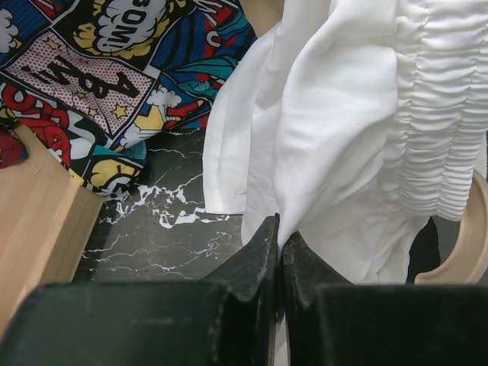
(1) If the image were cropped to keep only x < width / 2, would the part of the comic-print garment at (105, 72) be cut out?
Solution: no
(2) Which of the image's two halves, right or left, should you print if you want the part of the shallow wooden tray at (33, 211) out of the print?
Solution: right
